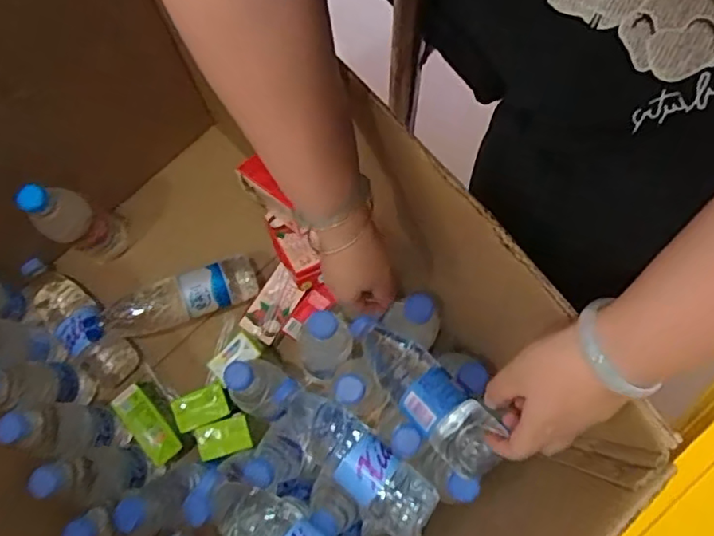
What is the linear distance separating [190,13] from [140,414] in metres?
0.581

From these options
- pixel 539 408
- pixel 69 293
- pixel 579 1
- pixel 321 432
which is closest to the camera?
pixel 579 1

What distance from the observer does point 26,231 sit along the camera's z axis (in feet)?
2.570

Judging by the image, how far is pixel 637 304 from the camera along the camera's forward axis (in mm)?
311

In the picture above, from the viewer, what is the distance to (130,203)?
2.918ft

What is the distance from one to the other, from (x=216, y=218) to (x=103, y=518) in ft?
1.531

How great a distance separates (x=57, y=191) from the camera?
735 mm

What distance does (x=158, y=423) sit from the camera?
0.763 m

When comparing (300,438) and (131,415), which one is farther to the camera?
(131,415)

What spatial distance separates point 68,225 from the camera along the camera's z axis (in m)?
0.761

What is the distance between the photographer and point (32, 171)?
71.6 centimetres

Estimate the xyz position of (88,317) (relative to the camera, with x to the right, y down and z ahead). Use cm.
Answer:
(-35.9, 6.7, 77.3)

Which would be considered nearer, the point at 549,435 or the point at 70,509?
the point at 549,435

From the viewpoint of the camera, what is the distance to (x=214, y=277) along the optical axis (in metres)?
0.801

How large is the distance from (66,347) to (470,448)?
55.1 centimetres

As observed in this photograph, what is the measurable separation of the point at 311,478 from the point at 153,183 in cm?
50.2

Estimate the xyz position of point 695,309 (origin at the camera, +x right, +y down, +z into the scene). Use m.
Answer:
(0.158, 0.019, 0.279)

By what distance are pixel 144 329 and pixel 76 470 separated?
20.6 centimetres

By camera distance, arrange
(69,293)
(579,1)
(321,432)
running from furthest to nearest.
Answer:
(69,293) > (321,432) > (579,1)

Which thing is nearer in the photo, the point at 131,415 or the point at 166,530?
the point at 166,530

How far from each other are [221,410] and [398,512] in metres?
0.247

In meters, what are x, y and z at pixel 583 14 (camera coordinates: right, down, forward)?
(0.120, -0.134, 0.315)

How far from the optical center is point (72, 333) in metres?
0.780
